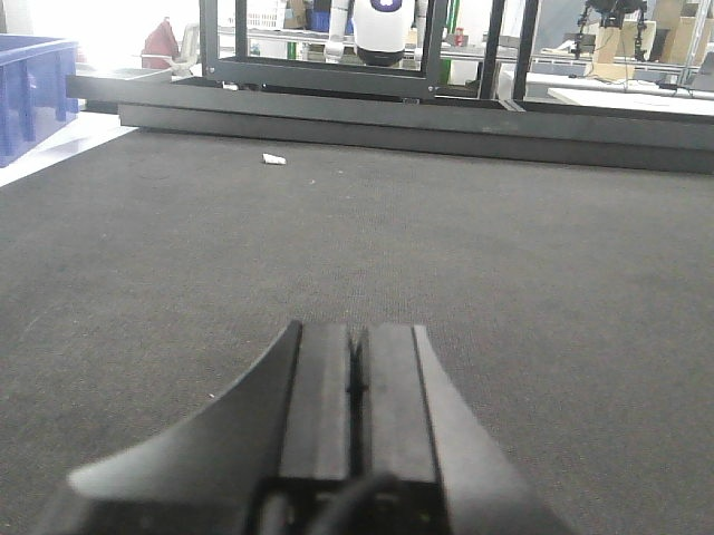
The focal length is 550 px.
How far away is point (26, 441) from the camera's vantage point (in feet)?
0.931

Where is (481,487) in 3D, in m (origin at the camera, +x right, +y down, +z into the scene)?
(0.017, 0.031, 0.070)

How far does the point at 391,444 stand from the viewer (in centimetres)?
8.1

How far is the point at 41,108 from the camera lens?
843mm

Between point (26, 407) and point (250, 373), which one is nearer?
point (250, 373)

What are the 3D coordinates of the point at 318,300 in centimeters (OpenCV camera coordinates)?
(-2.1, 4.6, 44.1)

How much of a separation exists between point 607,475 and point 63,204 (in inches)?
22.58

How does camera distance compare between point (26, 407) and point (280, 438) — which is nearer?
point (280, 438)

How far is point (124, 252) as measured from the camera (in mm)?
502

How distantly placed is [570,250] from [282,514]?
568 millimetres

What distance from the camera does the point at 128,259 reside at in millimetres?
489

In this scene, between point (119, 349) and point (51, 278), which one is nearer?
point (119, 349)

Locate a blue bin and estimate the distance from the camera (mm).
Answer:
[35, 89], 815 mm

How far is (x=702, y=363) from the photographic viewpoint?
1.291ft

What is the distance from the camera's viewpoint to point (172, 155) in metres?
0.829

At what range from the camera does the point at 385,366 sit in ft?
0.329

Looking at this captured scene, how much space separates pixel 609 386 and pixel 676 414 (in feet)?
0.129

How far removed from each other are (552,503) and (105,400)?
9.73 inches
